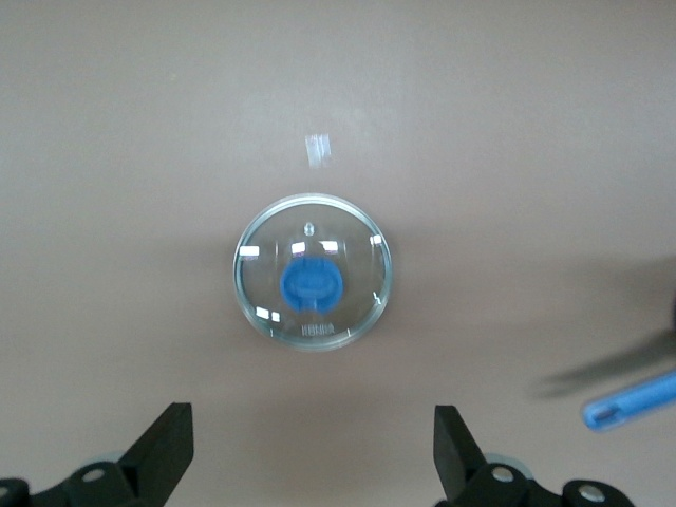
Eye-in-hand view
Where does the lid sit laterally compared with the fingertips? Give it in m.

0.02 left

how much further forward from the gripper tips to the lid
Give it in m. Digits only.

0.24

